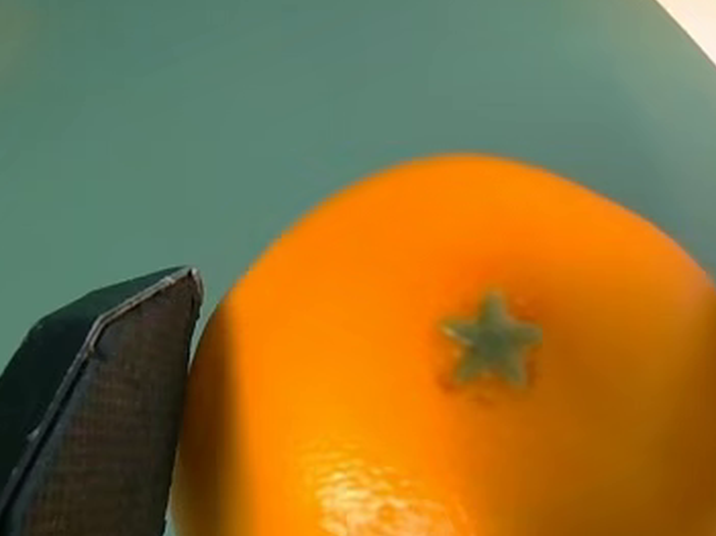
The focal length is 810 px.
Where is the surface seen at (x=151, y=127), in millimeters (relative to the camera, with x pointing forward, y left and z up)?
(178, 45, 31)

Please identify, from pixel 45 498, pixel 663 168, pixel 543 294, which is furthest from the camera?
pixel 663 168

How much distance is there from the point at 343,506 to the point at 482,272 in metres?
0.028

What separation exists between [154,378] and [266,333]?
1.3cm

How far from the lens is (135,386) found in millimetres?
78

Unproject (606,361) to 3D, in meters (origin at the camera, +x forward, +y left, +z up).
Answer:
(0.081, -0.025, -0.009)

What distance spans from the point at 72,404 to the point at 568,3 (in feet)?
0.554

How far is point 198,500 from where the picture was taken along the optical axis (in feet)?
0.283

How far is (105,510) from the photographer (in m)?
0.071

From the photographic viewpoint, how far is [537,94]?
0.183m

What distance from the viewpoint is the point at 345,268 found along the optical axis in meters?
0.090

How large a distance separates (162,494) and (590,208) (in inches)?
2.28

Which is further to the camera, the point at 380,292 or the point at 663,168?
the point at 663,168

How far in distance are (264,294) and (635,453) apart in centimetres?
4.3

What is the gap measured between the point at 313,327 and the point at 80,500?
0.095 feet

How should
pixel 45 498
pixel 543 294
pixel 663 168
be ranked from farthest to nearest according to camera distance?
pixel 663 168 → pixel 543 294 → pixel 45 498

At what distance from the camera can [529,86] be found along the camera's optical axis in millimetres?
184

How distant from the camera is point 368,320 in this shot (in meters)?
0.086

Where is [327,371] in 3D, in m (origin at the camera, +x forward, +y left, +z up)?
(0.083, 0.003, -0.010)

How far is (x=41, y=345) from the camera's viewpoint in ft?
0.240

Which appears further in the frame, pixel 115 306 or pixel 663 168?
pixel 663 168

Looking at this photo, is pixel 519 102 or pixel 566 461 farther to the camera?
pixel 519 102

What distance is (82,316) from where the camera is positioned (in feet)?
0.251
